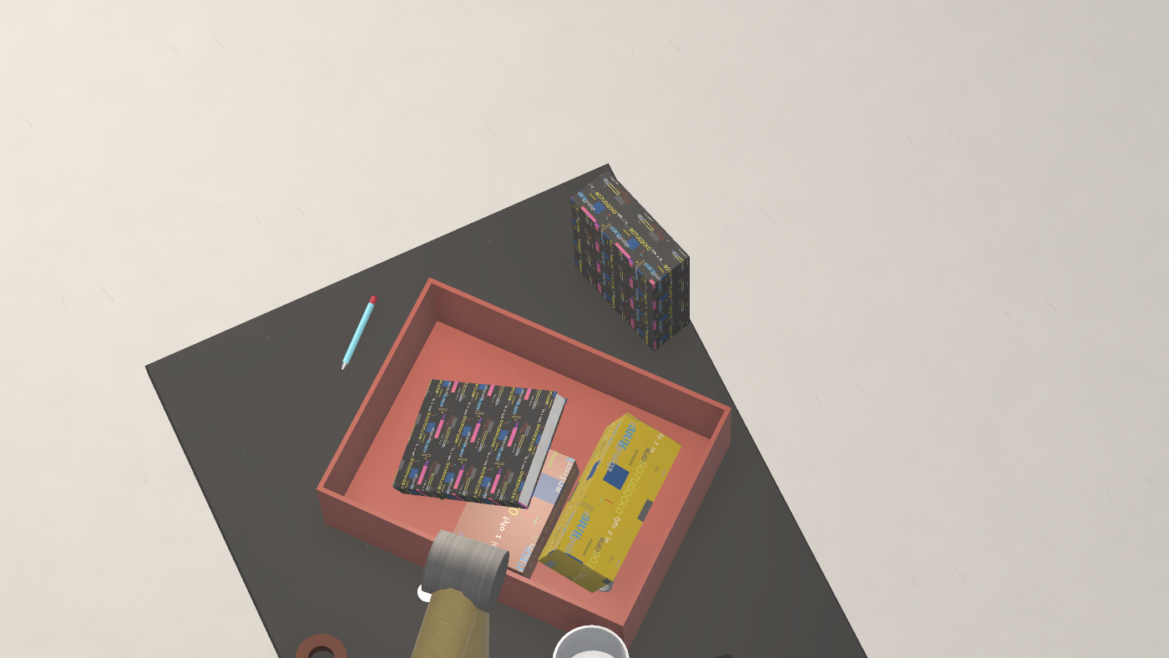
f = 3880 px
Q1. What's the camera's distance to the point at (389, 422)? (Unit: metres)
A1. 4.73 meters

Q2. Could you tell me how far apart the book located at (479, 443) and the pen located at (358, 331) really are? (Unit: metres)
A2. 0.27 meters

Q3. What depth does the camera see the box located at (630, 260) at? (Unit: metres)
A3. 4.58 meters

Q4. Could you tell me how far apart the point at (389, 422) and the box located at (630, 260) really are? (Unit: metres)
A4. 0.38 meters

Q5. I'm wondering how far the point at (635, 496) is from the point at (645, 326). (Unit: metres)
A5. 0.26 meters

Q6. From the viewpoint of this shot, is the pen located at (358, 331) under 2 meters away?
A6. No

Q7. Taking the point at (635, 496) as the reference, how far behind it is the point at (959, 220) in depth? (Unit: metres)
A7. 1.30 meters

